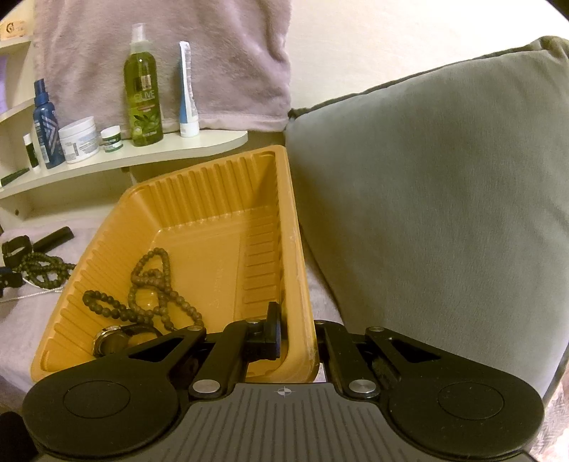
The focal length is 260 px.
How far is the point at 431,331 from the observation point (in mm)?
161

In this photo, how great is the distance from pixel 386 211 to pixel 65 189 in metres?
0.53

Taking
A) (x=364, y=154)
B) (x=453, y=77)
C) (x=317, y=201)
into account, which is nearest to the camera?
(x=453, y=77)

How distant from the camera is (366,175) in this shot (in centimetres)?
19.9

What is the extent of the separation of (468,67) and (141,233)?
1.191ft

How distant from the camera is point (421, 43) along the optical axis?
31.8 centimetres

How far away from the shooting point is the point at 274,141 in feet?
1.28

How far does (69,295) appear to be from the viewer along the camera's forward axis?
0.15 meters

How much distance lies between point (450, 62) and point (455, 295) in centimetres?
46.6

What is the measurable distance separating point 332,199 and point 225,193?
0.419 feet

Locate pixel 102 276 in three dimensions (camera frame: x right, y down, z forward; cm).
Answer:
(-16.5, 2.8, 20.1)

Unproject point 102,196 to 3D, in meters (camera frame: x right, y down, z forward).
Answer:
(-0.329, -0.089, 0.395)

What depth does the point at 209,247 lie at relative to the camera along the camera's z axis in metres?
0.27

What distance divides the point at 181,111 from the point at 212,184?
12.0 cm

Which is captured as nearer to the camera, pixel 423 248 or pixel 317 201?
pixel 423 248

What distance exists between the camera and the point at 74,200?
385 millimetres

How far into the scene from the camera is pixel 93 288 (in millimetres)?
185

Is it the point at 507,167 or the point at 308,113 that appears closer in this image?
the point at 507,167

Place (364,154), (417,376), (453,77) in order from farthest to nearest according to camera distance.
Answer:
(364,154) > (453,77) > (417,376)

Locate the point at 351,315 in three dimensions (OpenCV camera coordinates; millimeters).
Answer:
(59, 61, 223)

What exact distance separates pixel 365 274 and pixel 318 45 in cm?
35.2

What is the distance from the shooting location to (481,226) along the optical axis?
0.13 metres

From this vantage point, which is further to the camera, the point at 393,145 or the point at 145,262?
the point at 145,262
